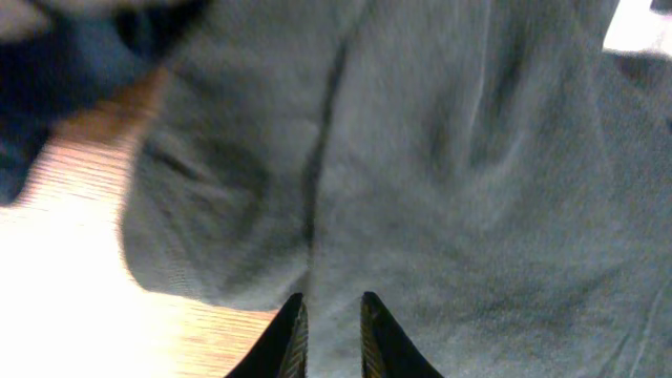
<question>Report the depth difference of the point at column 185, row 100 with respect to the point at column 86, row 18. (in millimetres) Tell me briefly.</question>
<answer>About 39 mm further away.</answer>
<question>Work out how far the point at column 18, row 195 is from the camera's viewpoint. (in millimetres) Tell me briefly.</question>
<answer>97 mm, roughly.</answer>
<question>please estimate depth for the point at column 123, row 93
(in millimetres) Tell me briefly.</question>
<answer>Roughly 118 mm from the viewpoint.</answer>
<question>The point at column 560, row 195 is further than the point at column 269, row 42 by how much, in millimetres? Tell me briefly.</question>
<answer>The point at column 560, row 195 is farther by 23 mm.</answer>
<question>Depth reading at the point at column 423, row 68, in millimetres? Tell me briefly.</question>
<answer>I'd estimate 126 mm.</answer>
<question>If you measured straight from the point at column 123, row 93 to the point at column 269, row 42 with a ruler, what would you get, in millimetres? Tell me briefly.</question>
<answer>About 54 mm.</answer>
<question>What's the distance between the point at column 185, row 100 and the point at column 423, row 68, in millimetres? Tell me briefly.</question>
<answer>roughly 87 mm</answer>
